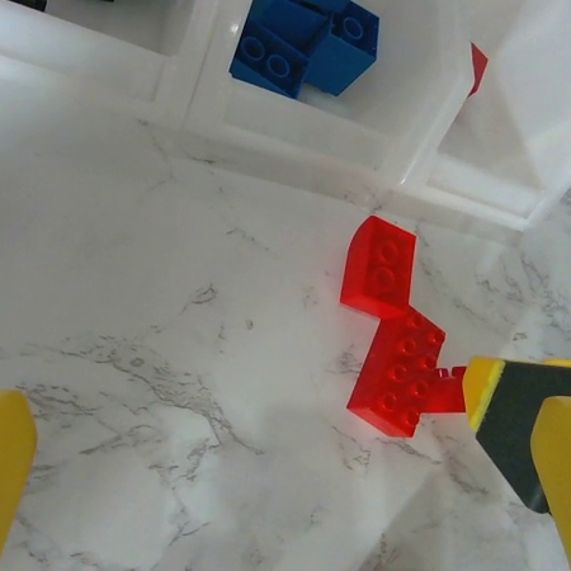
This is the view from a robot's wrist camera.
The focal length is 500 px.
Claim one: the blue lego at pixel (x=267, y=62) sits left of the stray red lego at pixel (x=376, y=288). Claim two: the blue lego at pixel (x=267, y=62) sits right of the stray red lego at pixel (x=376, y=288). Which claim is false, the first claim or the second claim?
the second claim
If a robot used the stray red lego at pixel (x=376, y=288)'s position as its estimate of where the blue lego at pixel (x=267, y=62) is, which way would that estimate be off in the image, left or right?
right
